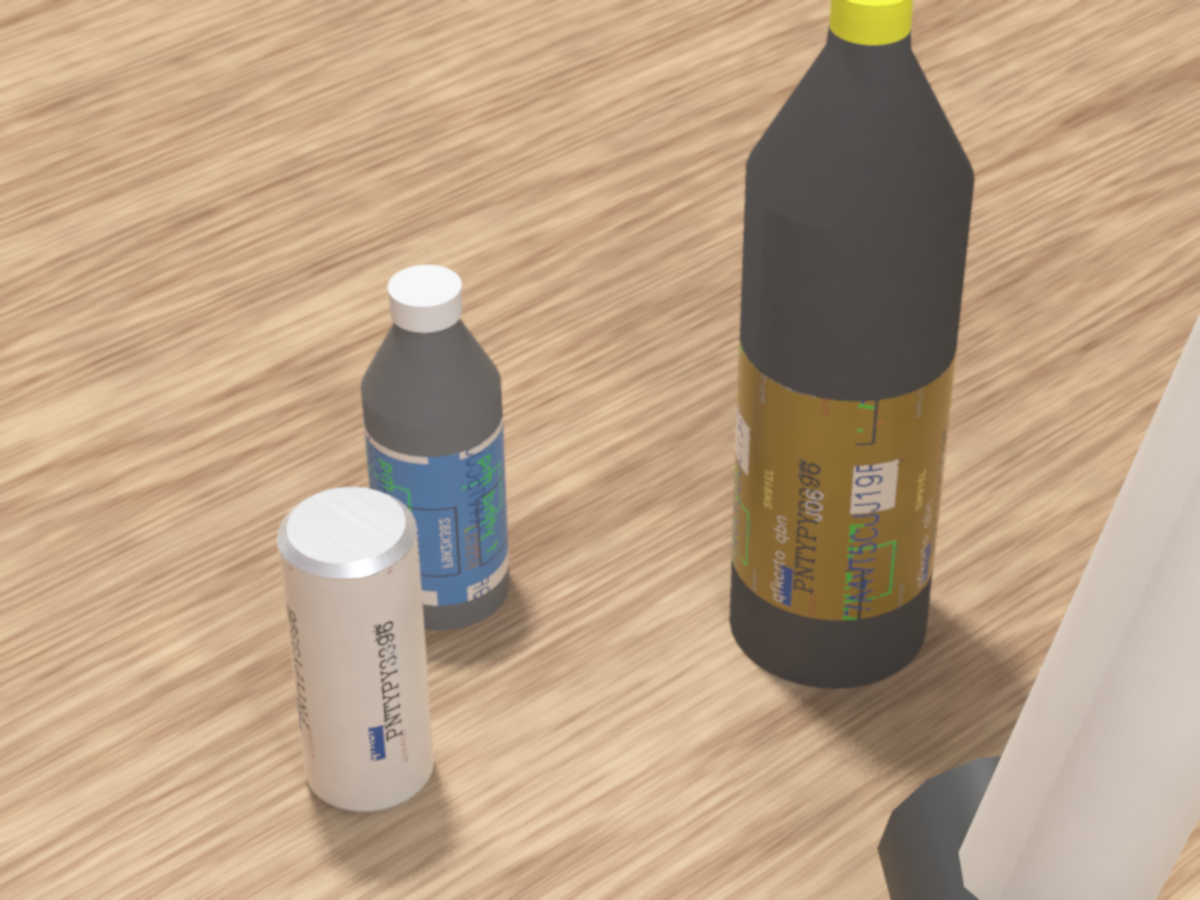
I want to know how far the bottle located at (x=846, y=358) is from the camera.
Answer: Around 89.5 cm.
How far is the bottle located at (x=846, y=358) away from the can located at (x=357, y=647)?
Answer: Around 21.8 cm.
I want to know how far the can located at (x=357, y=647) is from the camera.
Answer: Around 88.7 cm.
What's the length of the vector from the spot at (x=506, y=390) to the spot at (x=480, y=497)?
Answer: Around 18.5 cm.
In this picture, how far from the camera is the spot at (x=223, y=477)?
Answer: Around 112.1 cm.
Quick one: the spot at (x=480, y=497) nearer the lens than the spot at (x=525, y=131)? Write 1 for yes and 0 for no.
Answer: 1
